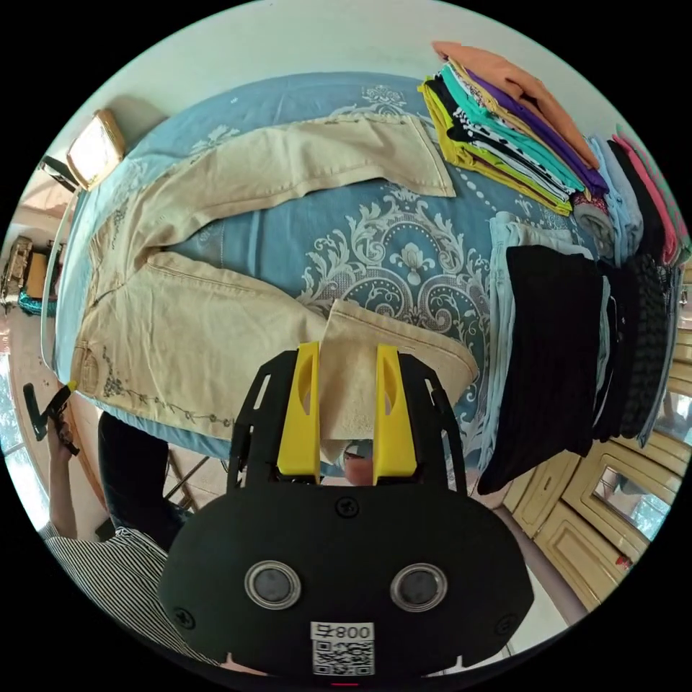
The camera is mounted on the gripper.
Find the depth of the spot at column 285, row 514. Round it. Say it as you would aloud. four centimetres
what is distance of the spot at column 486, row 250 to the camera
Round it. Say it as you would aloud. twenty-three centimetres
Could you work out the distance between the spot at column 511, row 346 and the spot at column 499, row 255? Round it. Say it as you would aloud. twelve centimetres
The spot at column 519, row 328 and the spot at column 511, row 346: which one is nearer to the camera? the spot at column 519, row 328
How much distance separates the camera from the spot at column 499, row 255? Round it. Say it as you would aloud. twenty-one centimetres
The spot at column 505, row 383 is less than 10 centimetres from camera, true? no
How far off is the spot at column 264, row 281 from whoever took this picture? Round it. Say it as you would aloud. twenty-three centimetres
